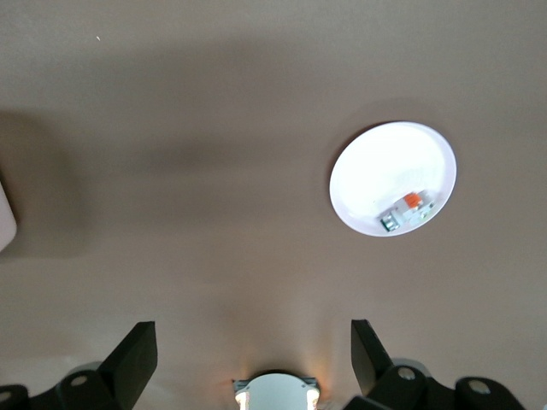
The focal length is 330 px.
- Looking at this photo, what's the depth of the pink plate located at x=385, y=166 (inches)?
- 19.3 in
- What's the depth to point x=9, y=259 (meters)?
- 0.589 m
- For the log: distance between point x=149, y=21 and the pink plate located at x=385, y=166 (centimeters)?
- 37.2 cm
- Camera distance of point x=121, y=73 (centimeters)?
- 43.7 cm
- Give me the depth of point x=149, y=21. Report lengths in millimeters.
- 408 mm
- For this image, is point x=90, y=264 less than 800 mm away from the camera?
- yes
